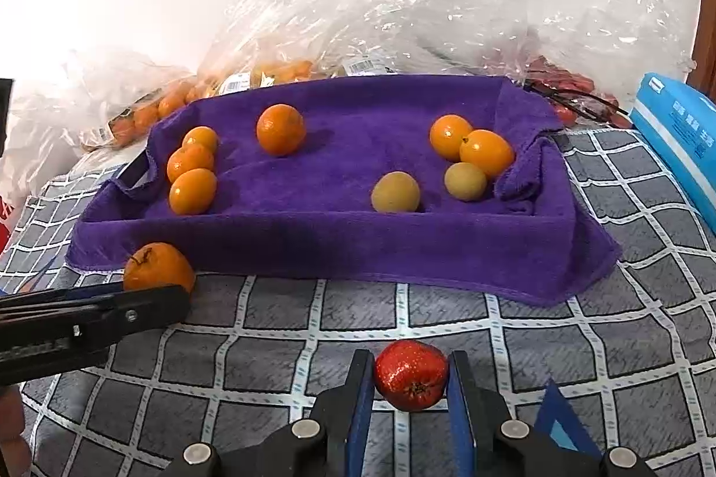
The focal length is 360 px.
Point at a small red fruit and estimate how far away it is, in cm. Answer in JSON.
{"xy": [411, 383], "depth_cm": 10.6}
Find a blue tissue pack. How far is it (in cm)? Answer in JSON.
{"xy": [705, 154], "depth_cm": 18.4}
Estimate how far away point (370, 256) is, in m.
0.170
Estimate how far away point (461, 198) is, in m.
0.210
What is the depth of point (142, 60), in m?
0.295
